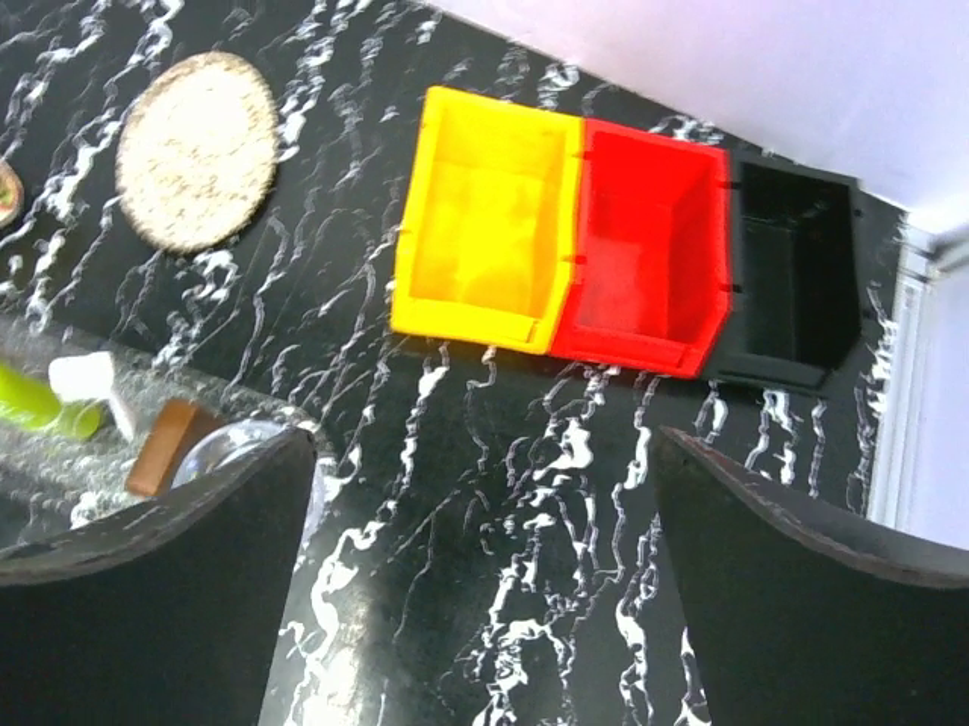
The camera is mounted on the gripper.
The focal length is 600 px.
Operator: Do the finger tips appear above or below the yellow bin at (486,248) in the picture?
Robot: Below
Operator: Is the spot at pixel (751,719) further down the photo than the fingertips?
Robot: Yes
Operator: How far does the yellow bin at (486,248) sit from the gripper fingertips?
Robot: Approx. 14.7 inches
